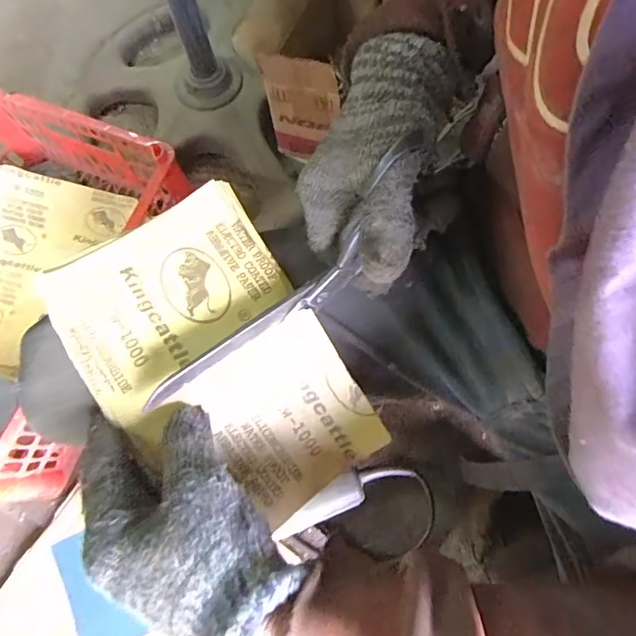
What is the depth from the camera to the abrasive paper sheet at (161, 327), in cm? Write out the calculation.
Opposite edges: (114, 239), (294, 514)
Physical span across the line of sight ≈ 22.7 cm
Apparent span = √((294 - 114)² + (514 - 239)²) = 329 px
Focal length ≈ 460 px
Distance = focal length · physical span / apparent span = 460 · 22.7 / 329 = 31.7 cm
